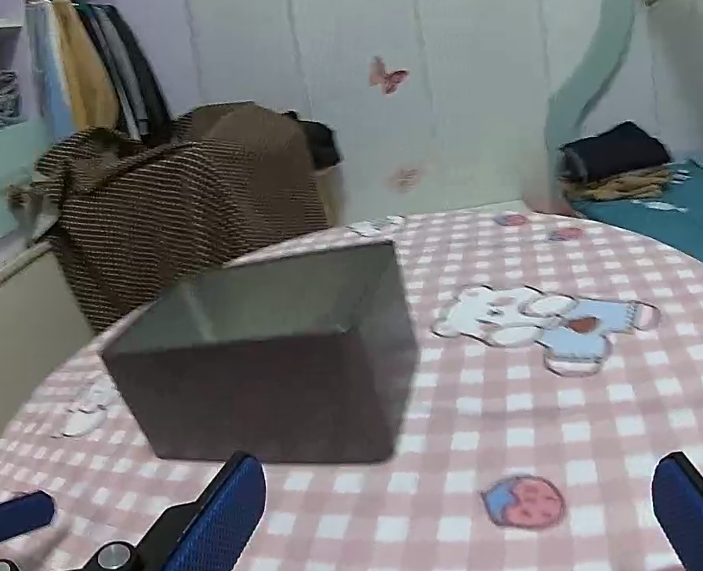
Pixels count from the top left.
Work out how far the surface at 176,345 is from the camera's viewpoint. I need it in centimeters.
That's 20.3 cm.
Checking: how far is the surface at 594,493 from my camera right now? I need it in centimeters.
That's 15.1 cm.
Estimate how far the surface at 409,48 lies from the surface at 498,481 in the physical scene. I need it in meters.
It comes to 1.505 m.
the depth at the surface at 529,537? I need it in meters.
0.144 m, roughly.
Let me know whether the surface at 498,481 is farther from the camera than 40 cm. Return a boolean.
false
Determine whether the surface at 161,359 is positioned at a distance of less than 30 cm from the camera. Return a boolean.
true
